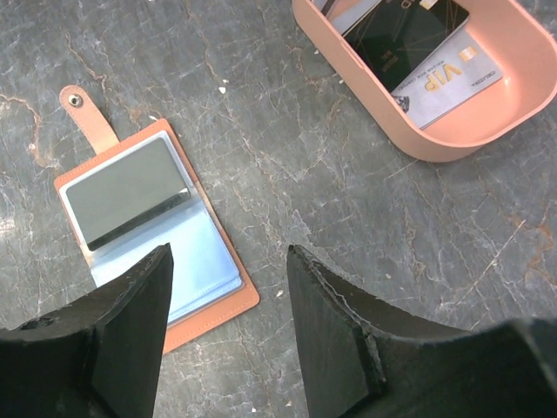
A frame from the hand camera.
the card holder located at x=212, y=295 from gripper fingertips (inches): 4.7
forward fingertip travel left to the black gold-edged VIP card (inches): 7.5
